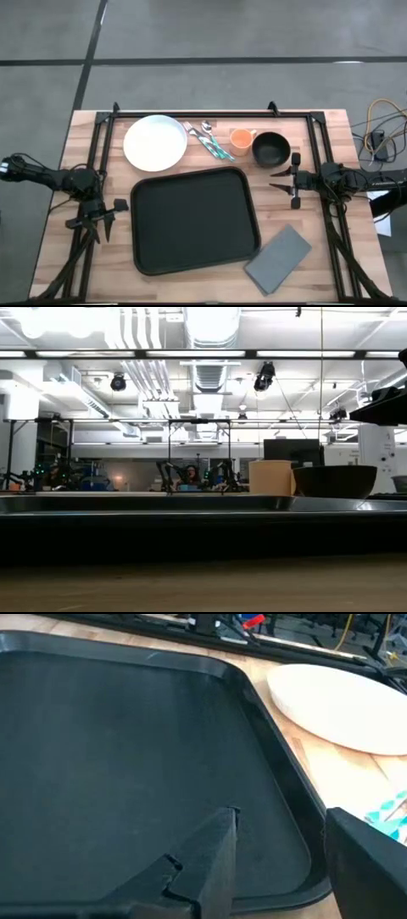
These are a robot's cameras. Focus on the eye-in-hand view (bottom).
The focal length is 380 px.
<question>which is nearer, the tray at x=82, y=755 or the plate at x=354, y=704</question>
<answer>tray</answer>
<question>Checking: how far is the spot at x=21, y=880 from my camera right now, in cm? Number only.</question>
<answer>23.8</answer>
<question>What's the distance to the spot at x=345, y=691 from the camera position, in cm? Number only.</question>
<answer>62.4</answer>
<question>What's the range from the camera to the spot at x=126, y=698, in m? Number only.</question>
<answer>0.467</answer>
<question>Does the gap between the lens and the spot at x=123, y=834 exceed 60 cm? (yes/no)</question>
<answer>no</answer>
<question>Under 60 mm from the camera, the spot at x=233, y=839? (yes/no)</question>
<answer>no</answer>
